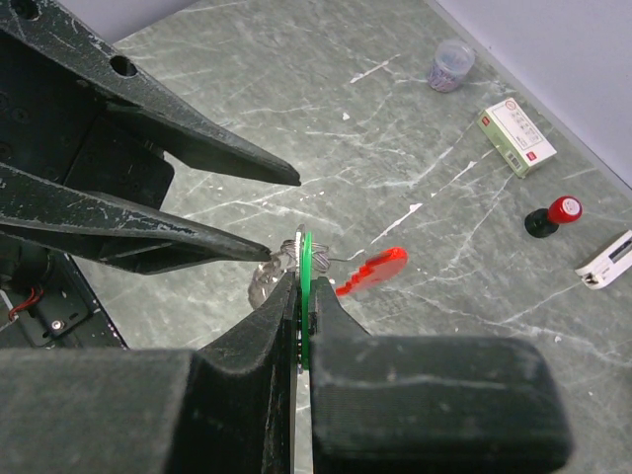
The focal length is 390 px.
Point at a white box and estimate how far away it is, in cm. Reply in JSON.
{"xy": [515, 137], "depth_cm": 57.1}
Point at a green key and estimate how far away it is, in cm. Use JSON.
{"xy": [307, 267], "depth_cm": 13.3}
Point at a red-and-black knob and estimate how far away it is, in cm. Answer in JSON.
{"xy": [553, 214], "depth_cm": 51.6}
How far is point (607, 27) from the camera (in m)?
0.52
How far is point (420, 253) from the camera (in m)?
0.54
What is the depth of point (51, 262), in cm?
48.7
